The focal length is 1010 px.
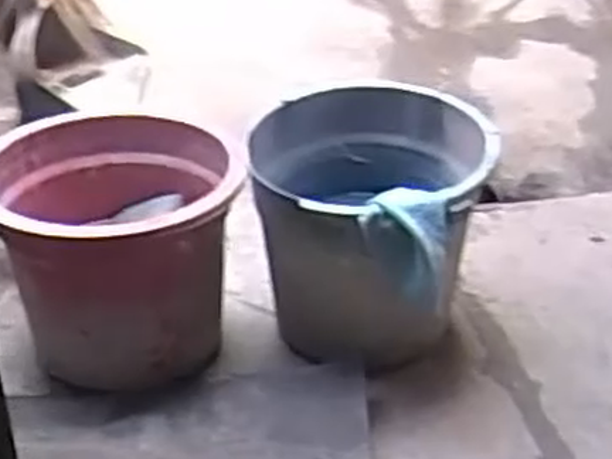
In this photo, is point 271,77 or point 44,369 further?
point 271,77

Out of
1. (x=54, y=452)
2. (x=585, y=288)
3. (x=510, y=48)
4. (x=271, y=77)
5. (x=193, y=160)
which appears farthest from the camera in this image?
(x=271, y=77)

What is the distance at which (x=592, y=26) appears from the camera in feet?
6.00

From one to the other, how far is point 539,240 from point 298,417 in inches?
18.68

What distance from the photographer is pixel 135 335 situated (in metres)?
0.99

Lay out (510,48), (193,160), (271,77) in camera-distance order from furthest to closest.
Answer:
(271,77), (510,48), (193,160)

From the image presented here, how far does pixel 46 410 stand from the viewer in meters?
1.03

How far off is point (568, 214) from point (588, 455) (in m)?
0.45

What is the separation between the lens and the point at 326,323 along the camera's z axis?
110.8 centimetres

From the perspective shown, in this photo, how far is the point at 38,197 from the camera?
1.18 meters

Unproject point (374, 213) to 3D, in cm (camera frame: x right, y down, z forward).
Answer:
(6.2, -1.4, 91.4)

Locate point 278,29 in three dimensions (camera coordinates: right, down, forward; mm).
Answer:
(-56, -412, 2123)

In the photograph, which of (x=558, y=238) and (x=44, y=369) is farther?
(x=558, y=238)

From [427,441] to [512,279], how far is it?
13.37 inches

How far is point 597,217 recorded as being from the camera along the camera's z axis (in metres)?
1.36

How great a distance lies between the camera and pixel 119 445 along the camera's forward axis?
1.00m

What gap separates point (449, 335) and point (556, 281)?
0.628ft

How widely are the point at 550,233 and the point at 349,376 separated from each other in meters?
0.43

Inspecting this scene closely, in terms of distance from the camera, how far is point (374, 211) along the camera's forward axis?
0.92 m

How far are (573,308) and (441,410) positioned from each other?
0.26m

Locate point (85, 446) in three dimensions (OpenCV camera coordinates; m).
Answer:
(-0.222, 0.219, 1.005)

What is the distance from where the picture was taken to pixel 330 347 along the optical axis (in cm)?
108.2

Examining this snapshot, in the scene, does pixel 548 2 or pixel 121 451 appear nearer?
pixel 121 451
